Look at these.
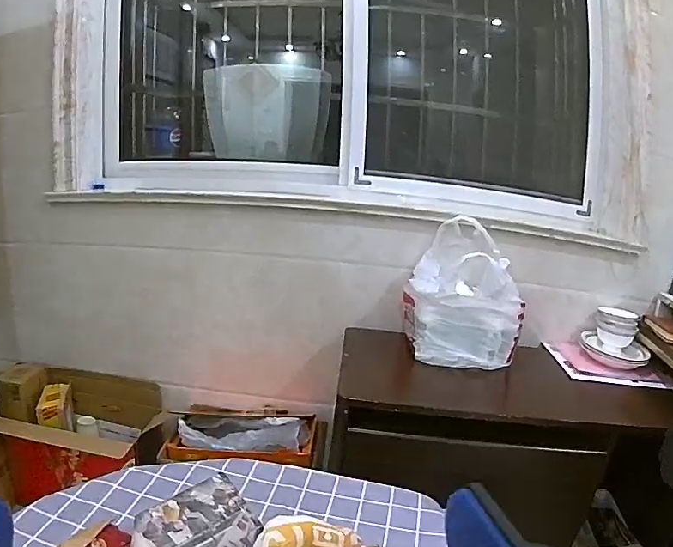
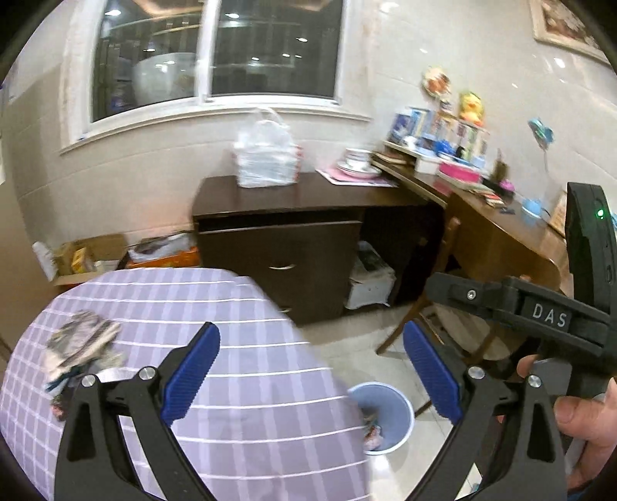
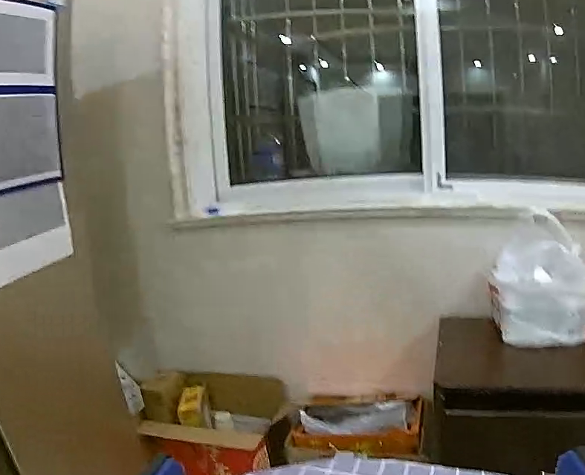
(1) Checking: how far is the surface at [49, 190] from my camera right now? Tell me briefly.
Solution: Maybe 0.97 m.
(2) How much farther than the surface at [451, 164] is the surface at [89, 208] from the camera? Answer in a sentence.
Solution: I'd say 0.31 m.
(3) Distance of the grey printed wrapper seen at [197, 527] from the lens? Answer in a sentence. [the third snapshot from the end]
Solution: I'd estimate 0.40 m.
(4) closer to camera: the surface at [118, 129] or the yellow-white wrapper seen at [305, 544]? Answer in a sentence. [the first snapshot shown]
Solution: The nearer one is the yellow-white wrapper seen at [305, 544].
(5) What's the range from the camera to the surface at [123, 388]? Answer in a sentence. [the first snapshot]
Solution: That's 1.39 m.
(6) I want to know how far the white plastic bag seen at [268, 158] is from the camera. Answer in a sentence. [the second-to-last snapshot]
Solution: I'd say 0.80 m.
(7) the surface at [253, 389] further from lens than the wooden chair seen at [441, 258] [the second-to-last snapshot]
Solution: nope
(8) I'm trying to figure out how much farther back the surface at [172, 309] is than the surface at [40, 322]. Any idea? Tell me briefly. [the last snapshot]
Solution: Just about 0.61 m.
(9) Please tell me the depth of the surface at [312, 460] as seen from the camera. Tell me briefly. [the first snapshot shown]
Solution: Estimated at 1.22 m.
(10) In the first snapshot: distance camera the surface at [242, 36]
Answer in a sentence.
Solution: That's 1.35 m.
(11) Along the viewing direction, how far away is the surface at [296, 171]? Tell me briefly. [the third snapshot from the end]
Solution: Roughly 1.39 m from the viewpoint.
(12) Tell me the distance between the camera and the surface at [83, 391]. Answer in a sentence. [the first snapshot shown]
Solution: It's roughly 1.40 m from the lens.
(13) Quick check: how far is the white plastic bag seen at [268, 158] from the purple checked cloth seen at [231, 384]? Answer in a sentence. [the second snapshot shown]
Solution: It comes to 0.77 m.
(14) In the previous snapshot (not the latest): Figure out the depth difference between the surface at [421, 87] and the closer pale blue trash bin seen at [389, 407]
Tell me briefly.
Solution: 0.28 m more distance.
